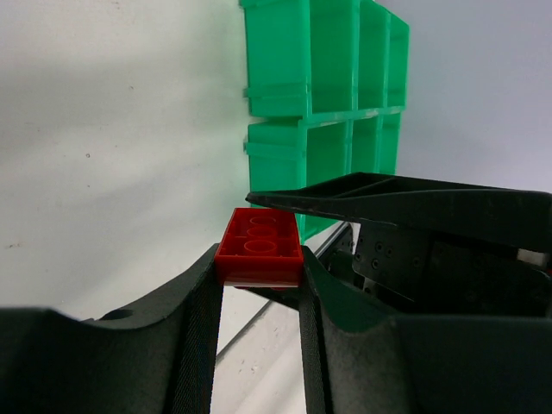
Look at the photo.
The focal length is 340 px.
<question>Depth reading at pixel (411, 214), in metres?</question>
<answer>about 0.131 m</answer>
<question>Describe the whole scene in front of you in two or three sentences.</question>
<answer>A small red toy brick is between the tips of my dark gripper fingers, above a pale, lightly speckled surface. Another black gripper or tool reaches in from the right, with its tips close to the brick. Behind it are green open containers divided into compartments.</answer>
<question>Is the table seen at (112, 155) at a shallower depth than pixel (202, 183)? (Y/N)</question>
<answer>Y</answer>
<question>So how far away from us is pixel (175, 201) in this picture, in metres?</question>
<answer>about 0.320 m</answer>
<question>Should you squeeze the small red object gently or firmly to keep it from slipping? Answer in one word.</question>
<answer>Firmly</answer>
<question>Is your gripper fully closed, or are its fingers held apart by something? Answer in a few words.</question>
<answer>Held apart by a brick</answer>
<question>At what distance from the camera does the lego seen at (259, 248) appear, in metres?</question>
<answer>about 0.128 m</answer>
